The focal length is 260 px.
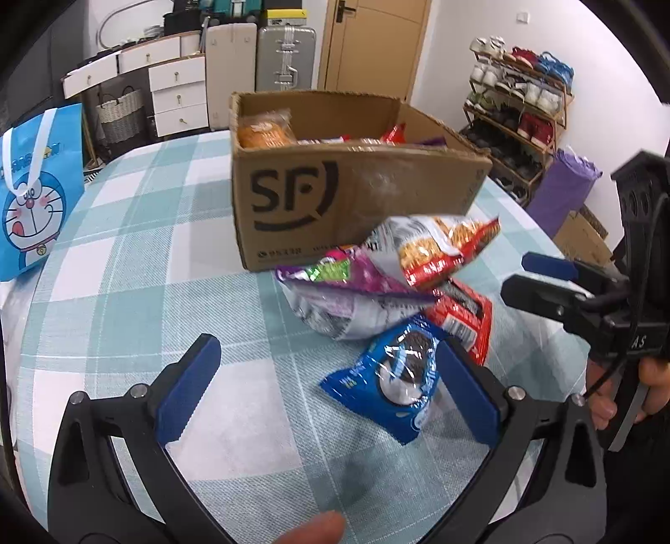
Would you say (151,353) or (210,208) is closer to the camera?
(151,353)

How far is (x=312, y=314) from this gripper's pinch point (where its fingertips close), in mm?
19

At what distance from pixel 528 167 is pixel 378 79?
158.9 cm

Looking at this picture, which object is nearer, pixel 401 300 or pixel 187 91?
pixel 401 300

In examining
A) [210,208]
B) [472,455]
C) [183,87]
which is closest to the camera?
[472,455]

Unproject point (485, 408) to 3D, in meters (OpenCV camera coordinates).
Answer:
(0.050, 0.047, 0.060)

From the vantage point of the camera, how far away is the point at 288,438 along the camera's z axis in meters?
0.12

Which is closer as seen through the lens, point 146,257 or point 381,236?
point 381,236

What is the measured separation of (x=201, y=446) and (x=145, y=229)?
0.702 feet

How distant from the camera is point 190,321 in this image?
0.16 m

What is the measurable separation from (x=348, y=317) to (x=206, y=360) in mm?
73

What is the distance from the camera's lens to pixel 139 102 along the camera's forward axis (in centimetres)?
110.4

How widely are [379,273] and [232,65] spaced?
164.1 centimetres

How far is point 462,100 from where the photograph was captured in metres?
1.65

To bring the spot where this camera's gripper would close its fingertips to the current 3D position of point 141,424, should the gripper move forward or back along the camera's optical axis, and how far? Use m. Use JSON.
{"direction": "back", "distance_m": 0.085}

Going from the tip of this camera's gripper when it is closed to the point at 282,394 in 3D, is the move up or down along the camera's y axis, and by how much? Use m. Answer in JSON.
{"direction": "down", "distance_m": 0.046}

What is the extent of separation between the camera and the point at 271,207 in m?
0.15

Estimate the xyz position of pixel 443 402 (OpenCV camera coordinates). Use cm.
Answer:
(7.9, 9.5, 14.2)

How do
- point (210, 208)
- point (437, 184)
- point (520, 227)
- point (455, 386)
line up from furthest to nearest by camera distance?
1. point (520, 227)
2. point (210, 208)
3. point (437, 184)
4. point (455, 386)

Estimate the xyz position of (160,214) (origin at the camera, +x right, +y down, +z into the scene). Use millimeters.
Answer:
(-184, -52, 237)

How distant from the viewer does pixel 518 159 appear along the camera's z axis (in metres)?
1.20

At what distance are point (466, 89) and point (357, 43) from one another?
3.309 feet

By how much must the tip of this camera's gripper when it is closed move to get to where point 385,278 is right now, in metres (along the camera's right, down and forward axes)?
(0.032, -0.025, 0.009)

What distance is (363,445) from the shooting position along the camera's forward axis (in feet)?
0.40

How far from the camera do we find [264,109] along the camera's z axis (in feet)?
0.77

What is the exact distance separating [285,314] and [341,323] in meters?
0.06

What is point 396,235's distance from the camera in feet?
0.48
